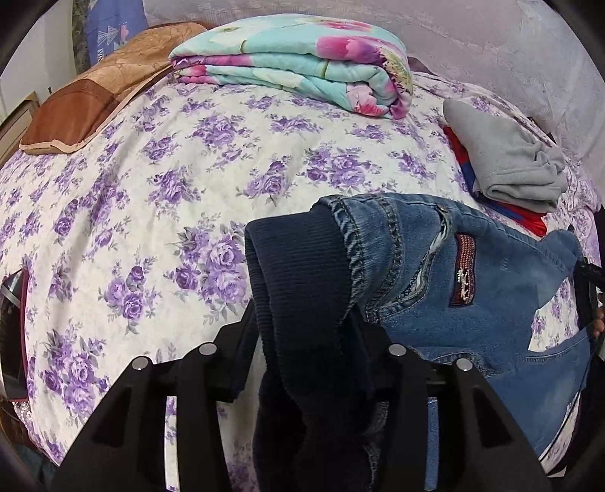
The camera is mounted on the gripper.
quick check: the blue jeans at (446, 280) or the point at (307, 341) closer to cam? the point at (307, 341)
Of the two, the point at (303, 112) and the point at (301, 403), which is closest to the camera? the point at (301, 403)
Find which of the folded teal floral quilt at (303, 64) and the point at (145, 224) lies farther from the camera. the folded teal floral quilt at (303, 64)
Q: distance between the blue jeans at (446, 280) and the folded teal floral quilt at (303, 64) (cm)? 34 centimetres
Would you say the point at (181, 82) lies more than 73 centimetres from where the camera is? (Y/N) N
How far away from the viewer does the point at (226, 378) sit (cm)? 7 centimetres
